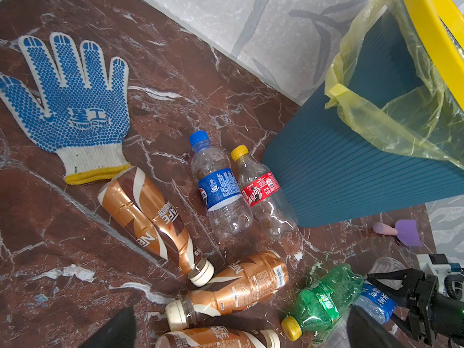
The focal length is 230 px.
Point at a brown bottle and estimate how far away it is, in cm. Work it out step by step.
Position in the image: (132, 199)
Endpoints: (113, 178), (207, 281)
Size in pixels = sqrt((207 - 113)**2 + (281 - 178)**2) = 139 px
Real size ~ 16.3 cm
Depth = focal length * real size / size in pixels = 230 * 16.3 / 139 = 27.0 cm
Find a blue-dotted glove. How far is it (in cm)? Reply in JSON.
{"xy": [78, 126], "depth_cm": 30.0}
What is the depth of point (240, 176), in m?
0.384
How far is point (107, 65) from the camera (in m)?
0.357
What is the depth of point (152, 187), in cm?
26.7
